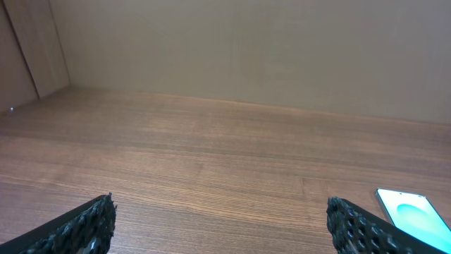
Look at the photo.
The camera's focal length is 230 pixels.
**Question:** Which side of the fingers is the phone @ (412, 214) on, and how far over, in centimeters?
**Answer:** 25.4 centimeters right.

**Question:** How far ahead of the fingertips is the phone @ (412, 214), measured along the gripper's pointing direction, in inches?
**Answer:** 6.1 inches.

